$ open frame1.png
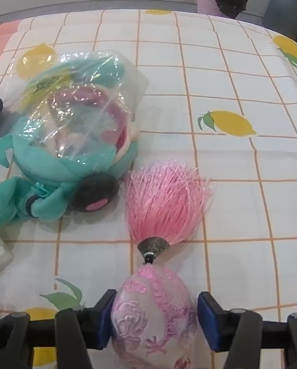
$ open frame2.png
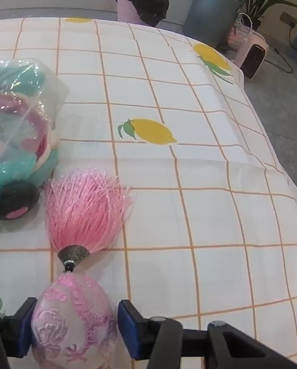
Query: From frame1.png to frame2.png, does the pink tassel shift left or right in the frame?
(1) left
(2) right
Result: 1
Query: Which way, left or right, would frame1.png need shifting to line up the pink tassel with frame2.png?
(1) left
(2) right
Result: 1
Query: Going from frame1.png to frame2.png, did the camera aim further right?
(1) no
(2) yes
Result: 2
